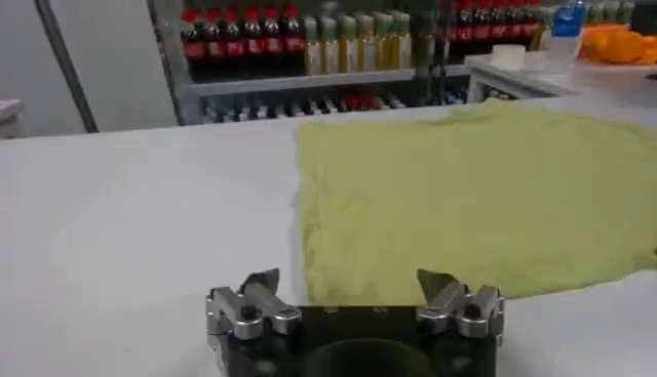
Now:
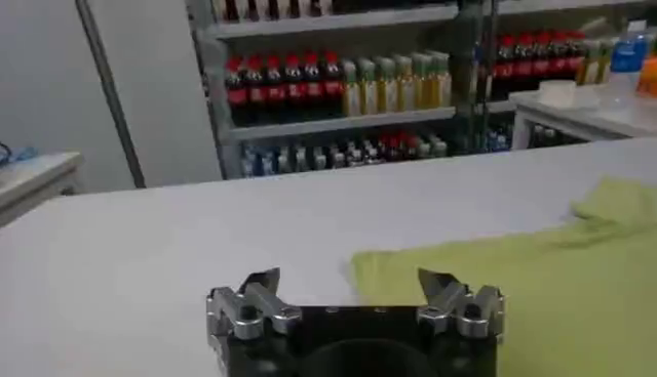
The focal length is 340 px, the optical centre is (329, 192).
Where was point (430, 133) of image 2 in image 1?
[390, 95]
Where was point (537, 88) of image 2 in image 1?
[490, 52]
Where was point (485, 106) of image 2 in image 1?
[442, 69]
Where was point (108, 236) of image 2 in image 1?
[47, 175]
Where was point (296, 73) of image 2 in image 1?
[255, 28]
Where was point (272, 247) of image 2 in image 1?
[209, 183]
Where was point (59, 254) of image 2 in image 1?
out of view
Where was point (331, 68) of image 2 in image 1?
[291, 24]
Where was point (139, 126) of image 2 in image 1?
[92, 81]
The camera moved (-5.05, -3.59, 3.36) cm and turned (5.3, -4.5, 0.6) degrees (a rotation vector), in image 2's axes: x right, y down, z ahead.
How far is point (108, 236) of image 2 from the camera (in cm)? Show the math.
Match in image 1: (47, 175)
Lens distortion: small
Without the rotation = (47, 175) rotated by (-5.3, 4.5, -0.6) degrees = (89, 209)
Disparity in y = 209 - 236 = -27 px
Pixels from centre = 209 - 192 = 17 px
Depth = (focal length * move down - pixels from centre * move ahead) / disparity = (340 * (-3.59) - 17 * 3.36) / (-27) = (-1220.6 - 57.12) / (-27) = -1277.72 / (-27) = 47.3 cm
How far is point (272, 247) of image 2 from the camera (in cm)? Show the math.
Match in image 1: (209, 183)
Lens distortion: small
Without the rotation = (209, 183) rotated by (-5.3, 4.5, -0.6) degrees = (238, 215)
Disparity in x = 238 - 272 = -34 px
Pixels from centre = 238 - 329 = -91 px
Depth = (focal length * move right - pixels from centre * move ahead) / disparity = (340 * (-5.05) - (-91) * 3.36) / (-34) = (-1717 - (-305.76)) / (-34) = -1411.24 / (-34) = 41.5 cm
